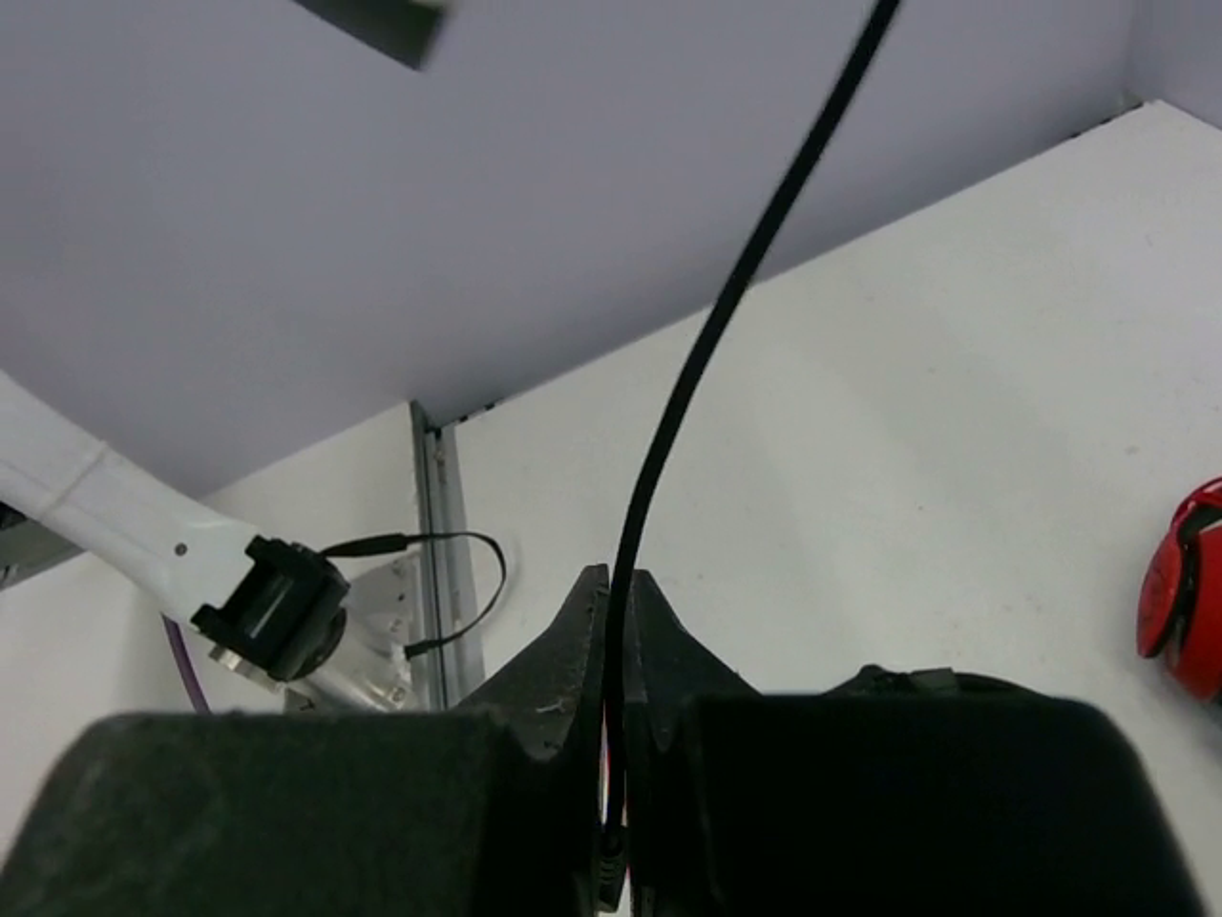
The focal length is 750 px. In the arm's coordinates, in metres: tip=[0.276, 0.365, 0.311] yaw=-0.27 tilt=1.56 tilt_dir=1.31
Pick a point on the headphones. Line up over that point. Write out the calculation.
Headphones: pixel (1180, 591)
Going straight down, the gripper lands at: (832, 900)
Gap right in the image ≈ 0.187 m
Gap up in the image ≈ 0.099 m
Image right, in the arm's axes = (cos(yaw), sin(yaw)) = (cos(-0.27), sin(-0.27)) = (0.964, -0.267)
Image up, in the arm's axes = (-sin(yaw), cos(yaw)) = (0.267, 0.964)
Move = gap right * image right + gap up * image up = 0.187 * (0.964, -0.267) + 0.099 * (0.267, 0.964) = (0.207, 0.046) m
New position = tip + move = (0.276, 0.365) + (0.207, 0.046) = (0.483, 0.411) m
Distance to move = sqrt(0.207^2 + 0.046^2) = 0.212 m
Lined up before moving (within 0.02 m)? 0.212 >= 0.02, so no
